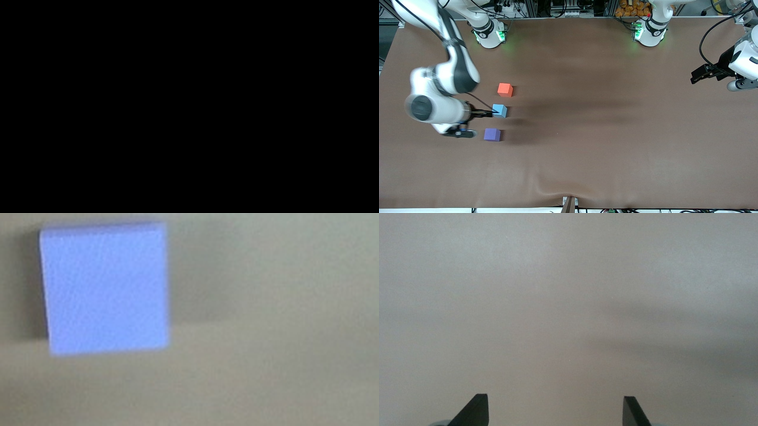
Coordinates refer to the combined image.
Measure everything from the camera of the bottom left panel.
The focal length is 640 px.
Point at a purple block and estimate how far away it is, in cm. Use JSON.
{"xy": [103, 285], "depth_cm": 30.5}
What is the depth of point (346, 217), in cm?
35.2
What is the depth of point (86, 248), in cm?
29.8
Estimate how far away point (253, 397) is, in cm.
39.1
